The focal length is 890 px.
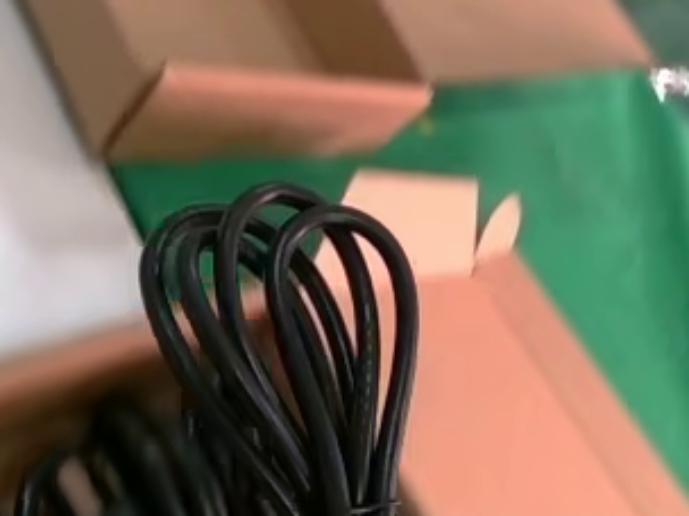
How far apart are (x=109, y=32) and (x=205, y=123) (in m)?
0.053

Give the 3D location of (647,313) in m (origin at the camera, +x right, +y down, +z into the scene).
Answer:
(0.187, 0.034, 0.547)

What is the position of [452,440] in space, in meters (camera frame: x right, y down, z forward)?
(0.042, 0.072, 0.350)

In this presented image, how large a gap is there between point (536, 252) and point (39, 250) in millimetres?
292

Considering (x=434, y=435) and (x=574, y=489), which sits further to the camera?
(x=574, y=489)

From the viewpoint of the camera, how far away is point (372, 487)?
0.522 feet

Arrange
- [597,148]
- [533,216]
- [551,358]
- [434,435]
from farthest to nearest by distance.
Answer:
[597,148], [533,216], [551,358], [434,435]

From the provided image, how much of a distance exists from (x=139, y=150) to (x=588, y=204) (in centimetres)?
32.4

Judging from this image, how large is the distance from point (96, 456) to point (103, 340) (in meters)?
0.036

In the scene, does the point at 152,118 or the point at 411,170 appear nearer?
the point at 152,118

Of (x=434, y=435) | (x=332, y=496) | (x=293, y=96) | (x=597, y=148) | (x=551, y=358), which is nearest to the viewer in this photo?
(x=332, y=496)

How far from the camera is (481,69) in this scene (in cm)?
47.6

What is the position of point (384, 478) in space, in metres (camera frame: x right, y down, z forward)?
(0.007, 0.040, 0.160)

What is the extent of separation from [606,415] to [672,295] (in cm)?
14.8

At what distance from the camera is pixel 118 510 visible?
0.254 meters

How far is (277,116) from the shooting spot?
1.281ft

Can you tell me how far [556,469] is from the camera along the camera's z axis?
396 millimetres

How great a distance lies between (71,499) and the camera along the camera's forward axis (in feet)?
0.867

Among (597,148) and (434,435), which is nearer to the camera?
(434,435)

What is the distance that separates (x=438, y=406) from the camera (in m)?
0.356

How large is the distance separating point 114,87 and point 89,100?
18 millimetres

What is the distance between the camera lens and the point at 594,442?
0.438 m

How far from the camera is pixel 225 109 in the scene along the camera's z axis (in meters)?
0.367
